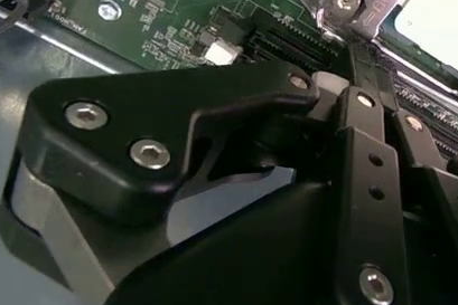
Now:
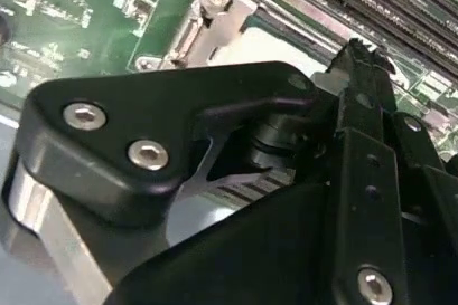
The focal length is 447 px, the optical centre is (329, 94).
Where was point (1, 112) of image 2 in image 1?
[96, 58]
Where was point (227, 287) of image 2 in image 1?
on the gripper
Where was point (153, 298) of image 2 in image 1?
on the gripper
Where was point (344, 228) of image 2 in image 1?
on the gripper
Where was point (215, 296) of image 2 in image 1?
on the gripper
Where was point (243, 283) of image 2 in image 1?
on the gripper
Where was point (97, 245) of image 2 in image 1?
on the gripper
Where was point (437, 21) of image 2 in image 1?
out of view
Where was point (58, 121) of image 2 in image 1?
on the gripper
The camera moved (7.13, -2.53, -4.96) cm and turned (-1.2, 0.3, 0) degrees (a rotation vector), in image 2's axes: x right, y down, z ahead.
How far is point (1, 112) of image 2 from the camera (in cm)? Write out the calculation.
In image 1: (96, 58)
Lens distortion: too large to triangulate
Depth by eye ≈ 21.0 cm
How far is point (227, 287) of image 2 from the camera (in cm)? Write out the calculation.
In image 1: it moves with the camera, so can't triangulate
Depth by eye ≈ 6.0 cm
